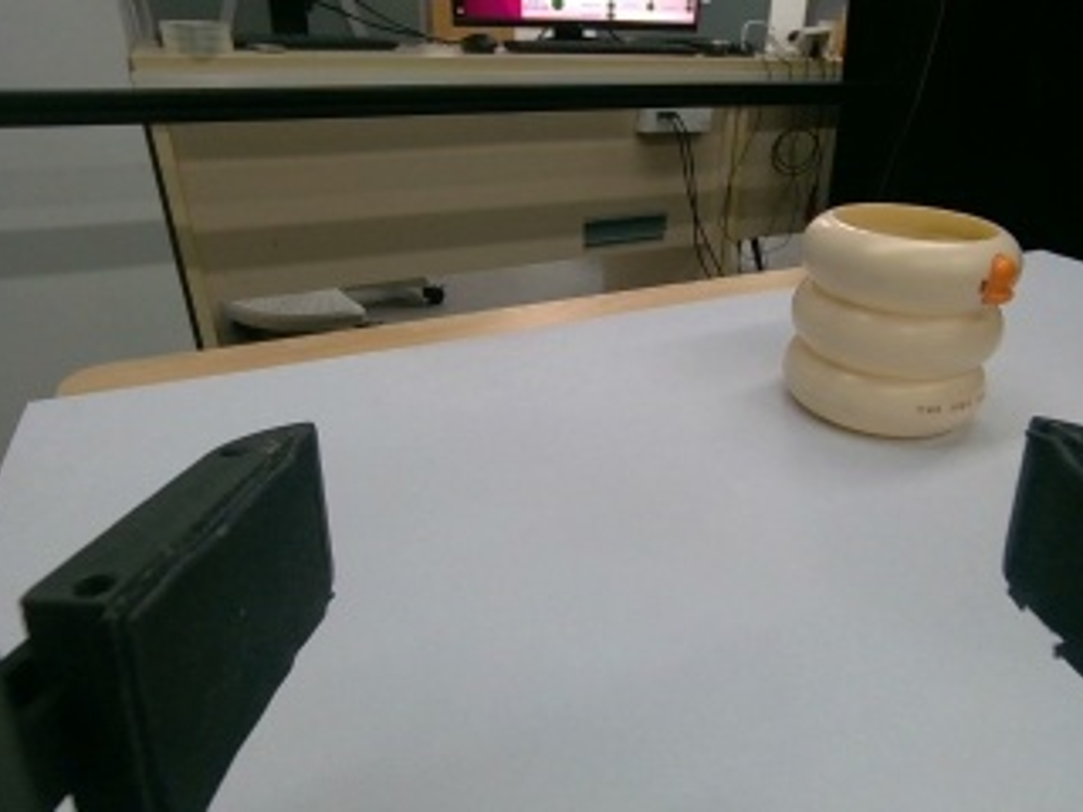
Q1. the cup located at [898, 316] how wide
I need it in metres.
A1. 0.097 metres

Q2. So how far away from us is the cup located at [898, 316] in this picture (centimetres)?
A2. 33.7 centimetres

